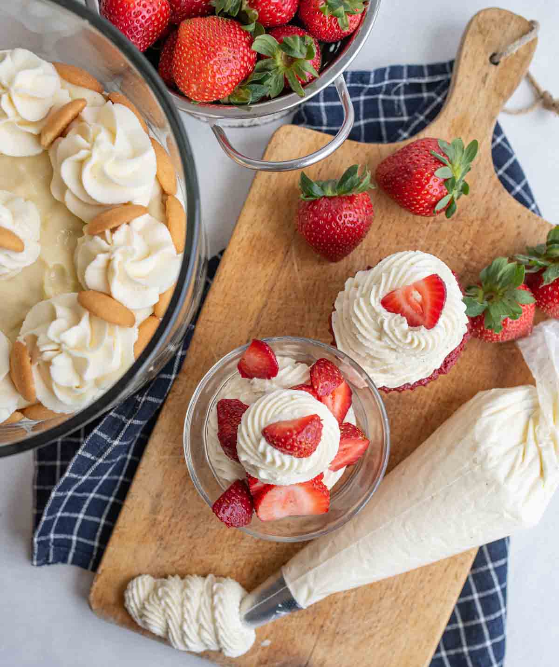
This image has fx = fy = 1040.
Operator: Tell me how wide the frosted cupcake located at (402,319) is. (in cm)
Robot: 6.4 cm.
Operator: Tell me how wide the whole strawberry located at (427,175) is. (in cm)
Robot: 3.9 cm.
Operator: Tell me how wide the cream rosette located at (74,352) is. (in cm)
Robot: 4.8 cm.
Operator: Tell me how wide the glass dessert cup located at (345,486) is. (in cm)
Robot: 10.0 cm.
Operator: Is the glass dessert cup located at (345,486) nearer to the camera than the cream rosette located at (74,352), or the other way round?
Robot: The cream rosette.
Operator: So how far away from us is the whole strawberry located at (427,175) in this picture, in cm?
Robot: 50.9 cm.
